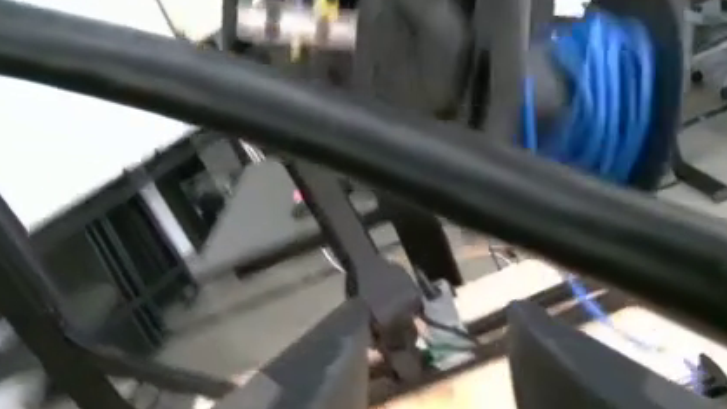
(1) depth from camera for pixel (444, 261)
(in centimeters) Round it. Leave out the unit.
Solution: 104
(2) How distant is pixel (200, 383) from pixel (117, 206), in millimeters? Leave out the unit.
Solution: 2434
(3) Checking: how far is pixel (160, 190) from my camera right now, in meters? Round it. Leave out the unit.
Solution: 3.27
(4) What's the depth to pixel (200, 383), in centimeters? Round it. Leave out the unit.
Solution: 69
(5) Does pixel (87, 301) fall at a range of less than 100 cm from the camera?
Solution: no
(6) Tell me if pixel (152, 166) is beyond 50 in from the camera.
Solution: yes
